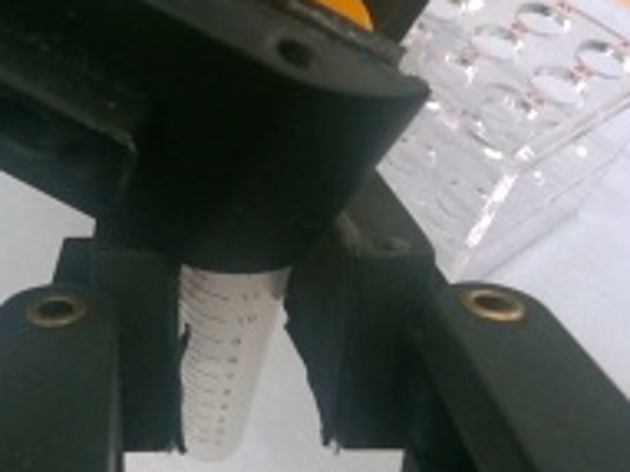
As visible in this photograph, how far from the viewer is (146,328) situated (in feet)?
0.280

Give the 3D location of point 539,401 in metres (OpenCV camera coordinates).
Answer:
(0.021, 0.016, 0.074)

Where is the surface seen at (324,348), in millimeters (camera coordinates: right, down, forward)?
(1, 15, 99)

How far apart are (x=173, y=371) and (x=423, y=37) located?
17.6 centimetres

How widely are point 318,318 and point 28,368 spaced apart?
0.139 ft

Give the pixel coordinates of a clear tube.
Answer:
[232,361]

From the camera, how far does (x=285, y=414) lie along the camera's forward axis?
0.732 ft

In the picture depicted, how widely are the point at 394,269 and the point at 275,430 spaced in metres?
0.143

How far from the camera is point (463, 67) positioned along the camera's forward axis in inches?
9.07

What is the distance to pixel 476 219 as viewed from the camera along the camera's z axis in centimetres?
23.0

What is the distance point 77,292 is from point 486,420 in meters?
0.046

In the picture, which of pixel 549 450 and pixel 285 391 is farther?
pixel 285 391

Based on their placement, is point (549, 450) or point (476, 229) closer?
point (549, 450)

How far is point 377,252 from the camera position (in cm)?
8.9

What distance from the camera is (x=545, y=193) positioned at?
0.249m

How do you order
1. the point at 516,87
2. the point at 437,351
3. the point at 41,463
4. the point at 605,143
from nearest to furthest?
the point at 41,463 < the point at 437,351 < the point at 516,87 < the point at 605,143

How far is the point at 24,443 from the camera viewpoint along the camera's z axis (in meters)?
0.059

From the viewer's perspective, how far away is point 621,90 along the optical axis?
23.3 cm
